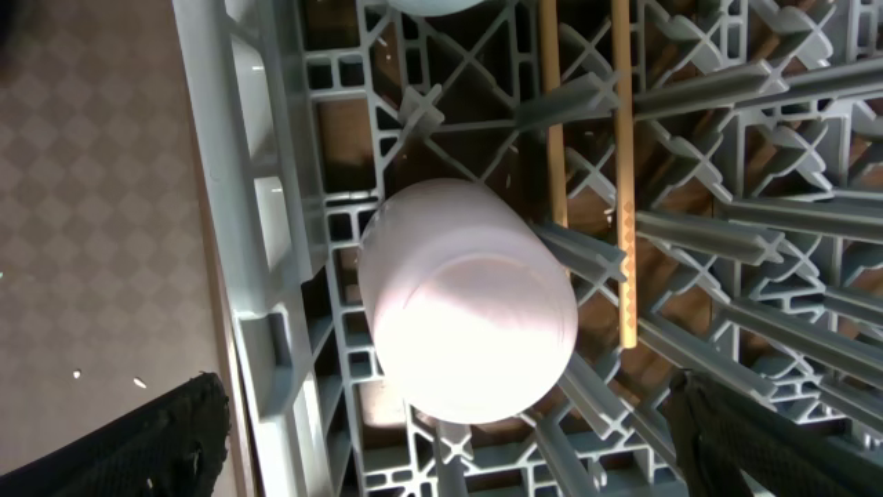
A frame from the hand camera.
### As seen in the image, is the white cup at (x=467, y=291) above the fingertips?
Yes.

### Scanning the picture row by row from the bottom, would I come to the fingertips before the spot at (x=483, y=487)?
No.

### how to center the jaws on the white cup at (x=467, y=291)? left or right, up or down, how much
Roughly 0.8 centimetres to the right and 1.2 centimetres up.

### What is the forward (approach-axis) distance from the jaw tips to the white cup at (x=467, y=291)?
I'd say 3.0 centimetres.

